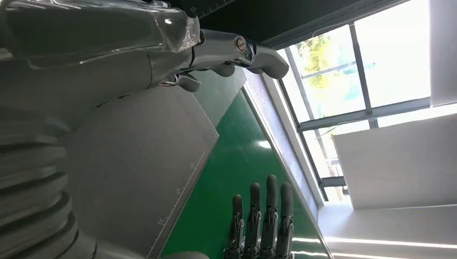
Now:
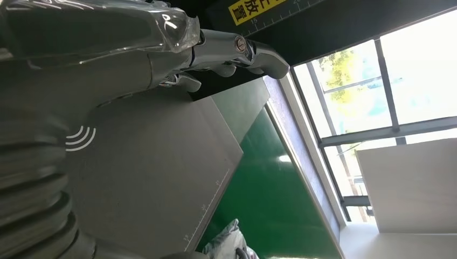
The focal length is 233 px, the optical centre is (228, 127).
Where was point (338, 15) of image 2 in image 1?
out of view
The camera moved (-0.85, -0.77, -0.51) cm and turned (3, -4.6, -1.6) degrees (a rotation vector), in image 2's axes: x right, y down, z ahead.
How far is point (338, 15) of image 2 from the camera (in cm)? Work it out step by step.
Match in image 1: out of view, so can't triangulate
Depth ≈ 16.9 cm
